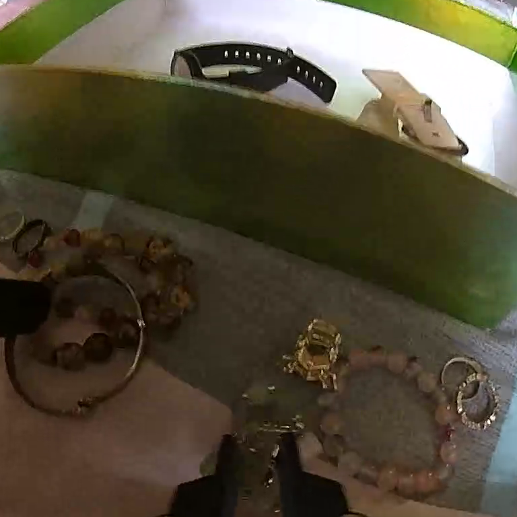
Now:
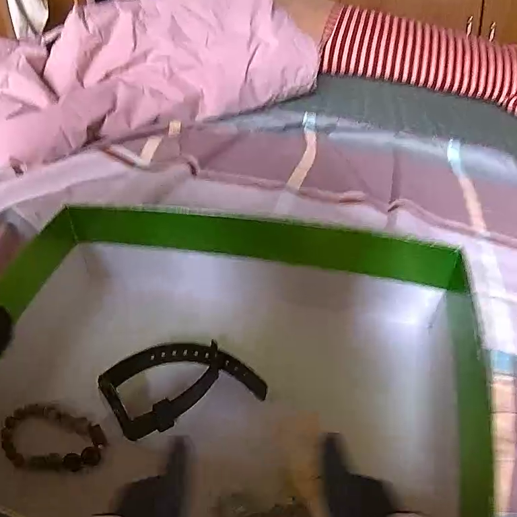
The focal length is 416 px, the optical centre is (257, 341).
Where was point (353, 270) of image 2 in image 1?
[427, 30]
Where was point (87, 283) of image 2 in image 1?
[163, 17]
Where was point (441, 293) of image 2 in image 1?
[504, 70]
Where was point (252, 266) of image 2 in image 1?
[331, 12]
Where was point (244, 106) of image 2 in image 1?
out of view
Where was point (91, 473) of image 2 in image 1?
hidden
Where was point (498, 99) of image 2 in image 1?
out of view
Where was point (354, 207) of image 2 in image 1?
hidden
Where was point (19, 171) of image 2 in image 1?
out of view
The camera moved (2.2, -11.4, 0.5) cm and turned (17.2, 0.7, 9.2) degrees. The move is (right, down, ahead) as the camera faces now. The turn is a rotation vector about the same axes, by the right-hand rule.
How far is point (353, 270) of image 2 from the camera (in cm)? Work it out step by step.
In image 1: (427, 30)
Lens distortion: too large to triangulate
Estimated depth ≈ 25.8 cm
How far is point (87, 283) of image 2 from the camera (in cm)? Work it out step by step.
In image 1: (163, 17)
Lens distortion: too large to triangulate
Estimated depth ≈ 31.2 cm
